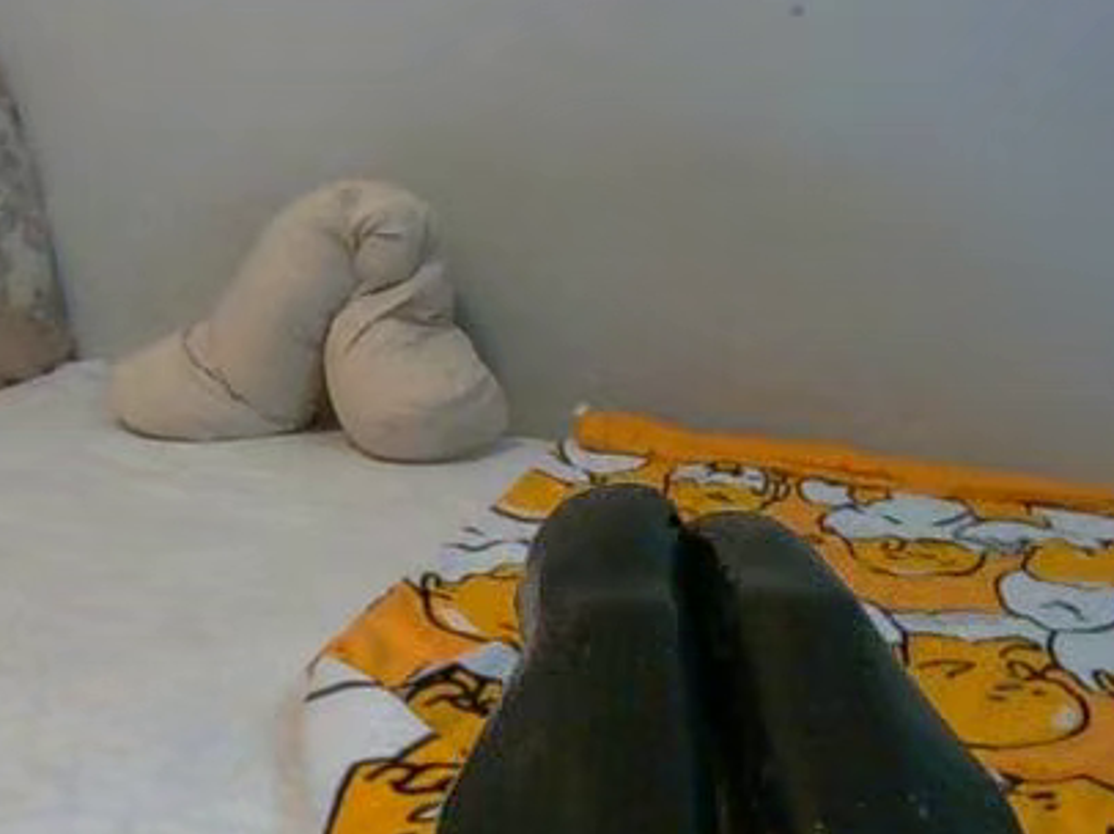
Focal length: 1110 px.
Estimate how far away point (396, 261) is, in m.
1.206
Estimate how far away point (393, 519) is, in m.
1.017
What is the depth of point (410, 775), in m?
0.565
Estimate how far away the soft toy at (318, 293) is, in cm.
127.7
